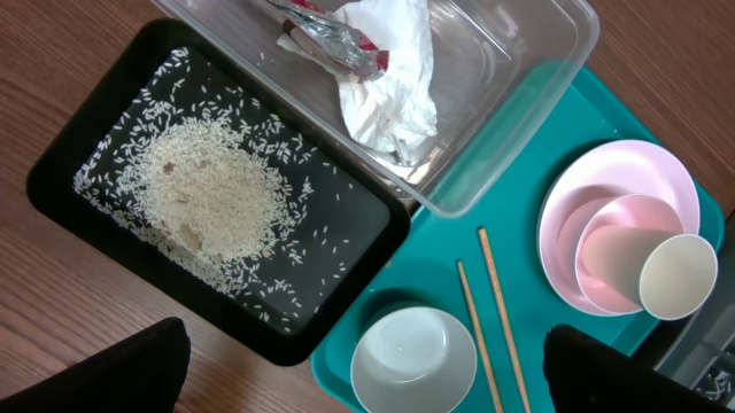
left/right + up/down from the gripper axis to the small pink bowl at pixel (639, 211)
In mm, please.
266 mm right / 91 mm down

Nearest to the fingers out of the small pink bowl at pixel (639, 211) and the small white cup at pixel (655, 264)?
the small white cup

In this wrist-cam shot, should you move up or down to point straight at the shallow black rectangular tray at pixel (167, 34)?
up

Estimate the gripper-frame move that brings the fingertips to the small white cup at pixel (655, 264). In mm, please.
243 mm right / 109 mm down / 190 mm forward

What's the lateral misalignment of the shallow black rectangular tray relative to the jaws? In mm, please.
172 mm left

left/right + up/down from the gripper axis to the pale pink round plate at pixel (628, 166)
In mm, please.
272 mm right / 60 mm down

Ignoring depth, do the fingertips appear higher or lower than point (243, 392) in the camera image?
higher

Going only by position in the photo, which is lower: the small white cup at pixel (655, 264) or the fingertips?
the fingertips

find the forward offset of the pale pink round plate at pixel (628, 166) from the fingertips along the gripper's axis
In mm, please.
297 mm

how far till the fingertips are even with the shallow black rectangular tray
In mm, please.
277 mm

